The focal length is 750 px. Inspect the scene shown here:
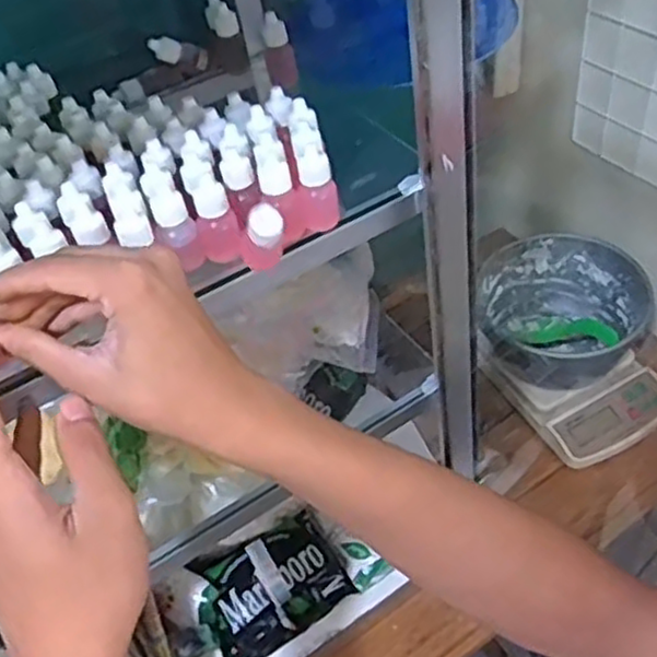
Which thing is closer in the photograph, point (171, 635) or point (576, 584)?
point (576, 584)

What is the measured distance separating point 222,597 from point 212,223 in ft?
1.301

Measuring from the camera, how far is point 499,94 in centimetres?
96.6

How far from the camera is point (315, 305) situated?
0.655 meters

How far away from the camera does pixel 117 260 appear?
364 millimetres

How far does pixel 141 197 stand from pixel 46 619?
21.6 centimetres

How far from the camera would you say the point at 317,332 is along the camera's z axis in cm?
65.7

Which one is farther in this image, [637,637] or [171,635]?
[171,635]

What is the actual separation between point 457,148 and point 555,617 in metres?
0.264

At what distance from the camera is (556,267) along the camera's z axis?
922 mm

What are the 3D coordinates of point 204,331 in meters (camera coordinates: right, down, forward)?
(-0.061, 0.001, 0.388)

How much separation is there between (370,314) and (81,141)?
28.9 centimetres

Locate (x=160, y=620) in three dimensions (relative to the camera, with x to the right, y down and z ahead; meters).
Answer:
(-0.144, 0.254, 0.689)

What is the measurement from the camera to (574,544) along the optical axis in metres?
0.428

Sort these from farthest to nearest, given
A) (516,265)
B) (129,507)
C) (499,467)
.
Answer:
(516,265) > (499,467) > (129,507)

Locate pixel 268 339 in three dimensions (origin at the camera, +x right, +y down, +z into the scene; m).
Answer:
(-0.049, 0.008, 0.648)

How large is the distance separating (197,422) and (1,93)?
29.8 cm

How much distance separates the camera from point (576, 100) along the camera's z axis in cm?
87.6

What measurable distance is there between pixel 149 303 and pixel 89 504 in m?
0.094

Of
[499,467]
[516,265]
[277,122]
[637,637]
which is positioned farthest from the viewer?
[516,265]

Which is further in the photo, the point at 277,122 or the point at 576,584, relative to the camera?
the point at 277,122

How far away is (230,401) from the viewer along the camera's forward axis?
1.268 feet

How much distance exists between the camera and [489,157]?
105.6 cm
